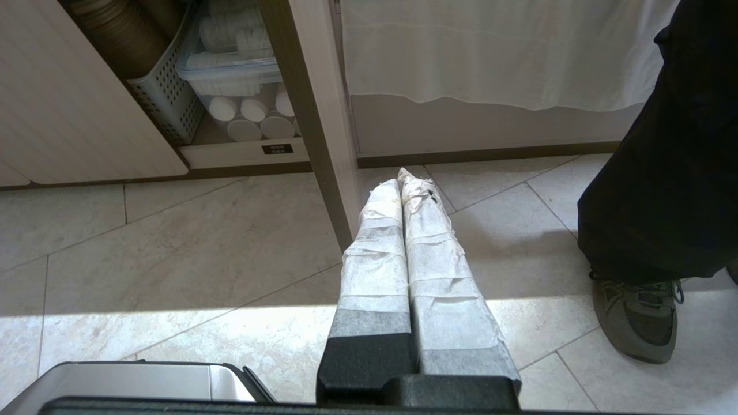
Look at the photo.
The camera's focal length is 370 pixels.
How far back from the spot at pixel column 636, row 370 is the spot at pixel column 189, row 294 along the optical axis? Roughly is fine. Answer: 161 mm.
How far back from the spot at pixel column 652, row 211 is the spot at pixel column 587, row 169 along the optical axis? Roughly is fine. Answer: 360 mm.
From where this photo was taken, how far away is the spot at pixel column 157, row 54? Roughly is fine. Answer: 799 mm.
Estimate the camera's range to the spot at pixel column 409, row 109. Roughly is fine. Answer: 787 mm.
